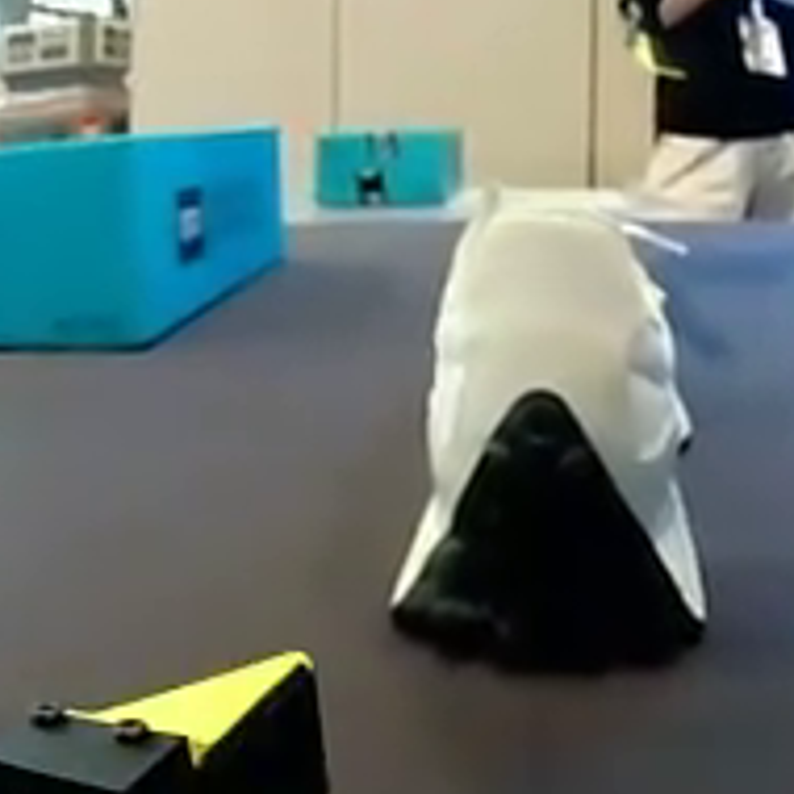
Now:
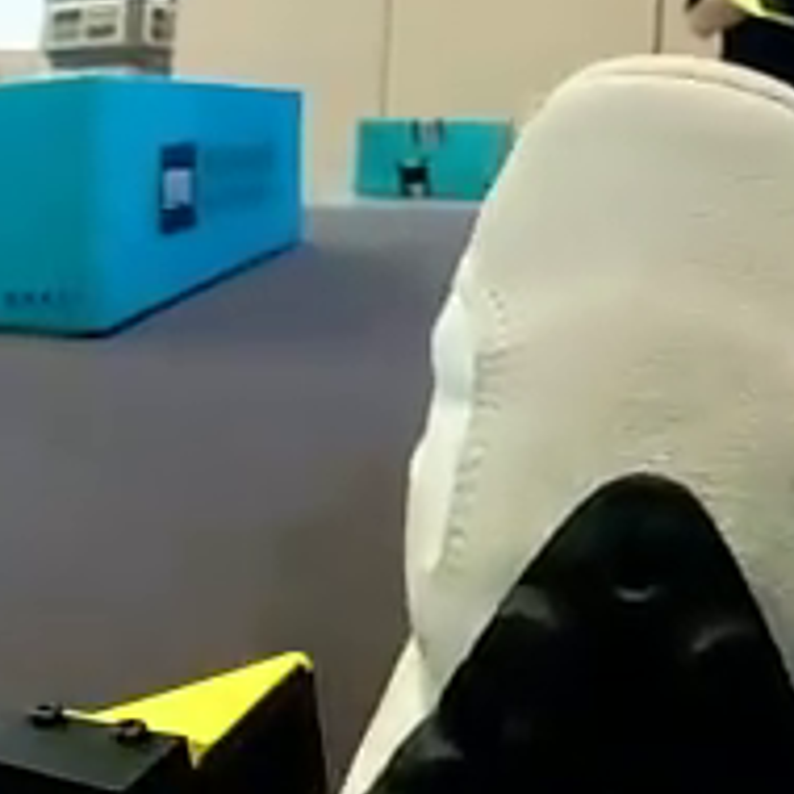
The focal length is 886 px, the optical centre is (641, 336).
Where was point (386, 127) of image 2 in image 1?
[342, 140]
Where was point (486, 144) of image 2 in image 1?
[438, 155]
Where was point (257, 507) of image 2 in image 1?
[306, 463]
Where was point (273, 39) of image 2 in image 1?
[231, 60]
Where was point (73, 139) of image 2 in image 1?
[109, 189]
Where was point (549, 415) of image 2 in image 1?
[504, 375]
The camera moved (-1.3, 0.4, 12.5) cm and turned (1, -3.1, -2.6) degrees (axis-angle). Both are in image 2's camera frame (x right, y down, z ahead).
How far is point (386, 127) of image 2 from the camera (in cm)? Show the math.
Match in image 1: (342, 140)
Lens distortion: too large to triangulate
Depth: about 169.0 cm
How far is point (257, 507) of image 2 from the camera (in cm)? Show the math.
Match in image 1: (306, 463)
Lens distortion: too large to triangulate
Depth: about 24.8 cm
